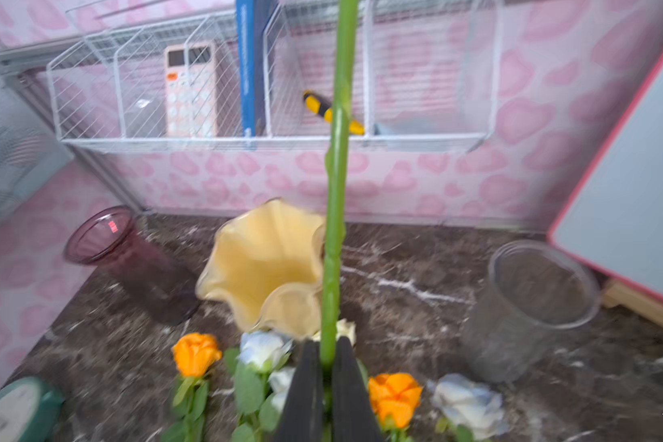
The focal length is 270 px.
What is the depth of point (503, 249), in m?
0.272
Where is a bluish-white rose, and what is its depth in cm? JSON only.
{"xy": [281, 377], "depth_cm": 37.0}
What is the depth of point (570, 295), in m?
0.250
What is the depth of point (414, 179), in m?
0.523
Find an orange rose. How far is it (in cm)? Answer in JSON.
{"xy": [195, 350], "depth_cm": 42.8}
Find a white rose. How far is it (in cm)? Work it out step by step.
Position in the image: (265, 347)
Endpoints: (240, 341), (283, 358)
Span in the image = √((283 - 240)² + (358 - 341)²) = 46 px
Physical span ≈ 6.8 cm
Depth = focal length × physical span / span in the image = 270 × 6.8 / 46 = 39.9 cm
